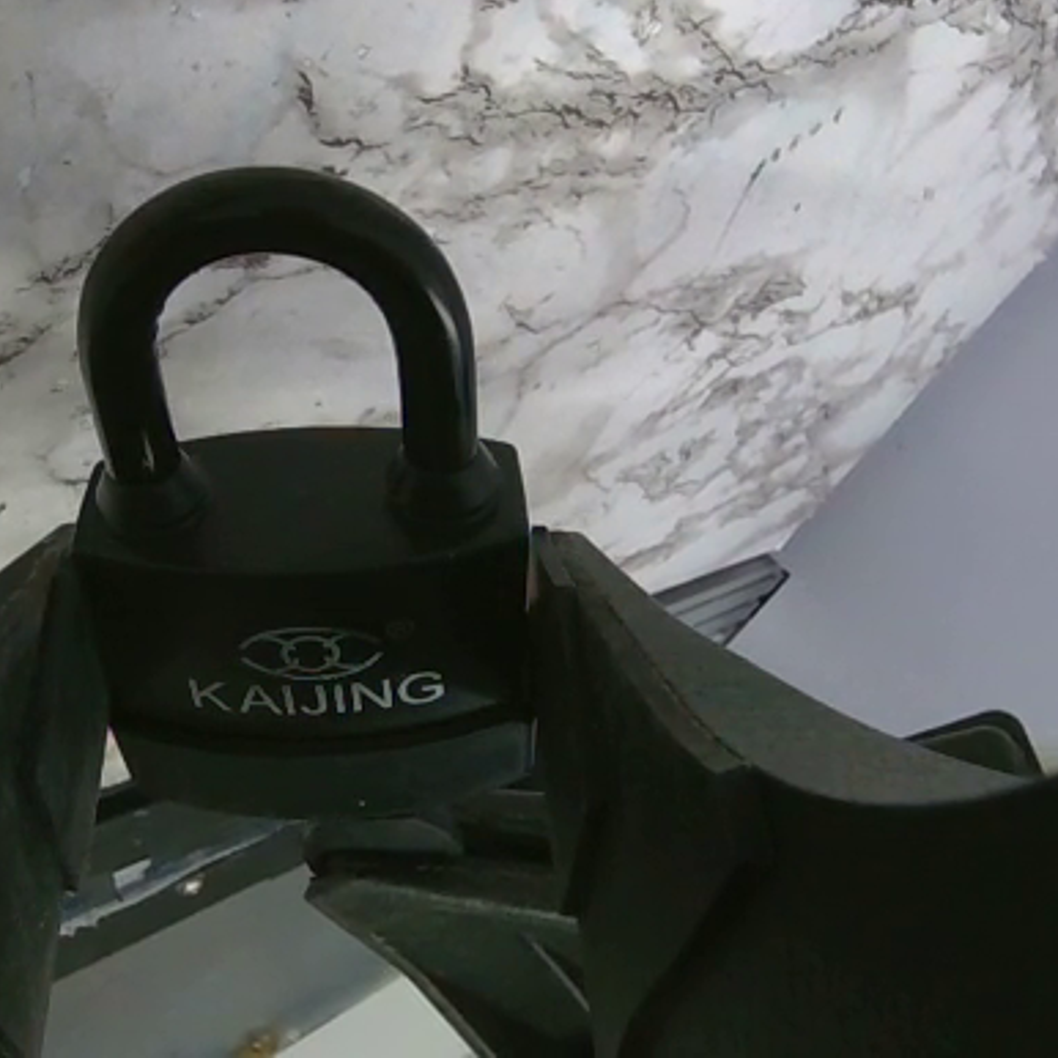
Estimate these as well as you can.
Input: Of the left or right border of the picture, which does the curved shackle sit nearer to?
Output: left
Input: Which half of a non-mirrored copy of this photo contains the curved shackle, left or right?
Output: left
Input: To reach the black padlock from the image centre, should the gripper move towards or away from the image's left edge?
Output: towards
